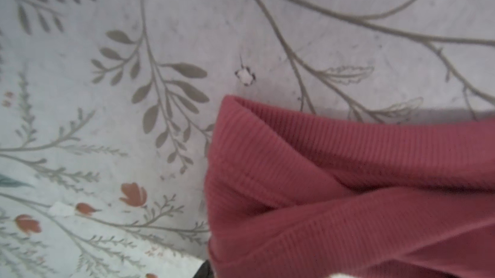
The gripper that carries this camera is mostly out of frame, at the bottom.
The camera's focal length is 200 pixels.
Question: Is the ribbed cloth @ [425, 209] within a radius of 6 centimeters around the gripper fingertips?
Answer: No

